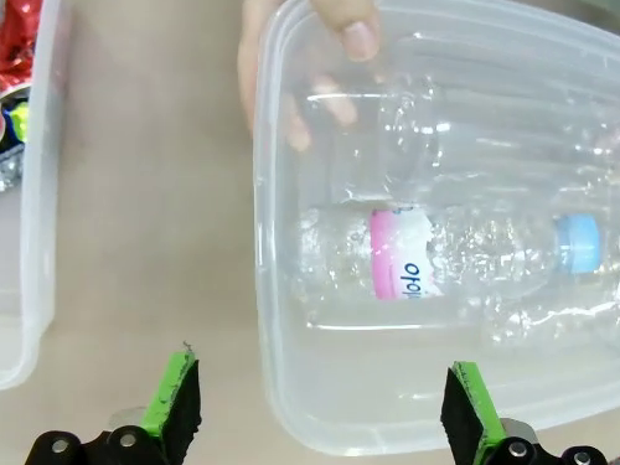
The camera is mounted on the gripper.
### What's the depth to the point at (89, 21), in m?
about 0.332m

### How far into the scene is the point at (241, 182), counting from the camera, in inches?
about 14.8in

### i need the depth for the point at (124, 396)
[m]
about 0.342m

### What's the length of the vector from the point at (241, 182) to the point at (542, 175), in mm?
about 258mm

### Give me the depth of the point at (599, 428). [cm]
about 44.0cm

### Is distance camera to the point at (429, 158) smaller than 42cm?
yes

